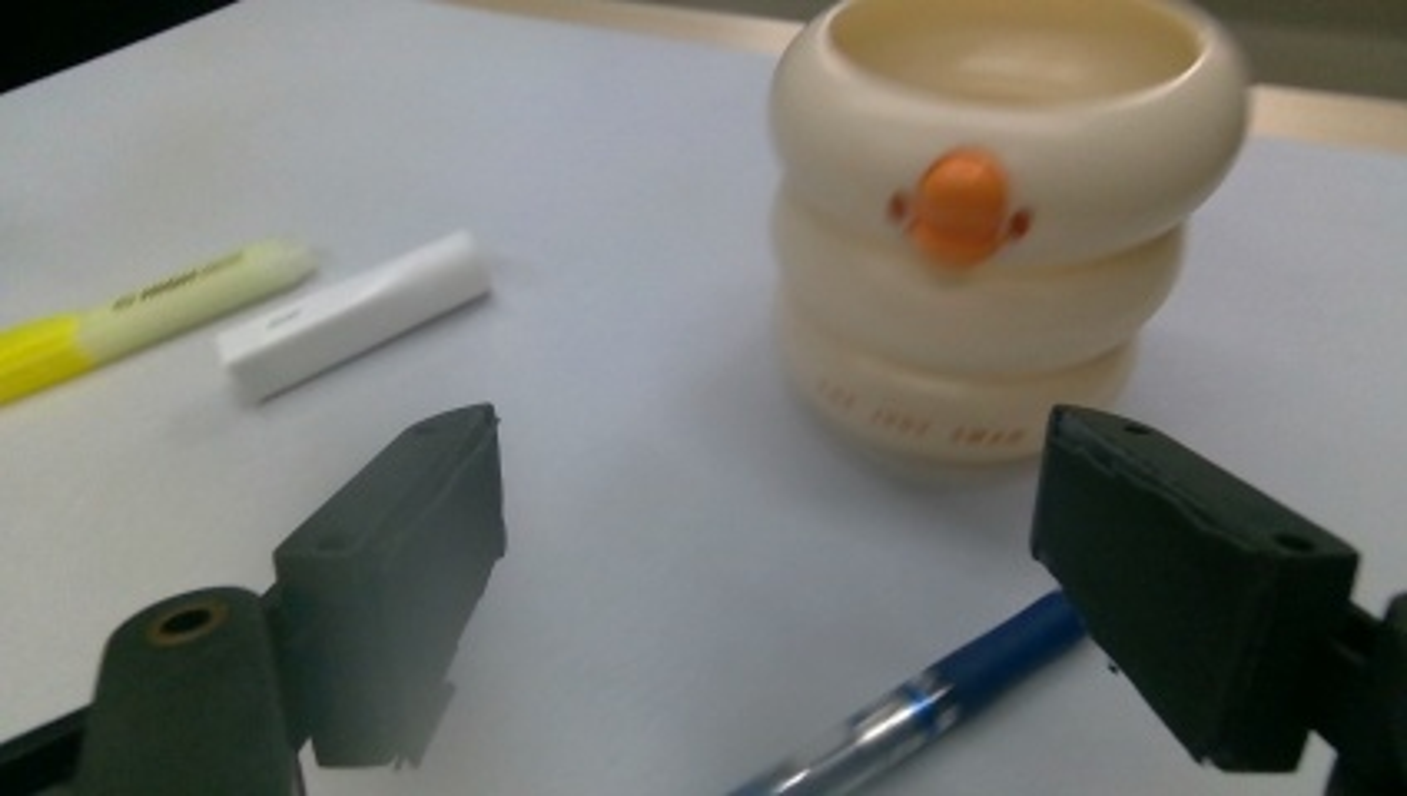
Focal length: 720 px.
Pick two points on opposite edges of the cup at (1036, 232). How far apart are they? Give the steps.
Real size ~ 9.2 cm
Edge pixels: (774, 232), (1183, 232)
Size in the image = 1183 - 774 = 409 px
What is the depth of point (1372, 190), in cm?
26.9
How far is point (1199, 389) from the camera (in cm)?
21.0
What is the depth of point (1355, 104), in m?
0.36
